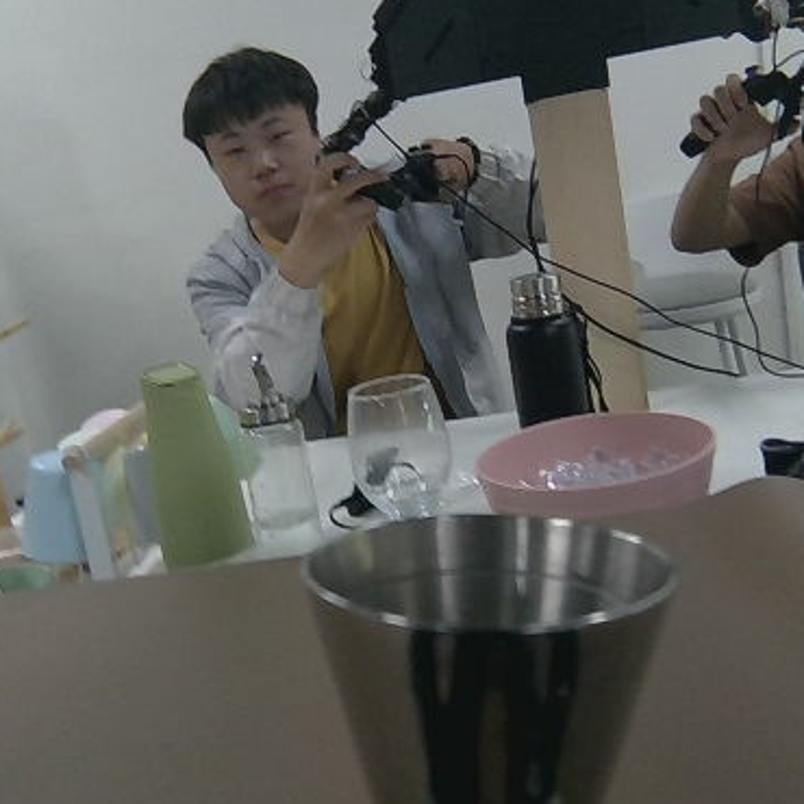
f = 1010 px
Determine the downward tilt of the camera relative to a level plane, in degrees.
About 14°.

